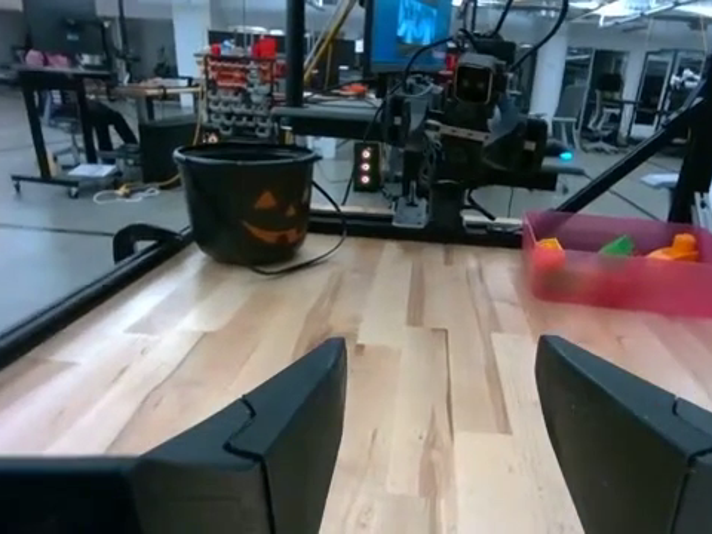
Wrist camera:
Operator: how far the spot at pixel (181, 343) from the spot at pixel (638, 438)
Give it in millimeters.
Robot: 436mm
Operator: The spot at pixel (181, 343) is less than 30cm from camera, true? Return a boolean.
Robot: false
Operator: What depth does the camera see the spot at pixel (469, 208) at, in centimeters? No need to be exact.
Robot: 75cm
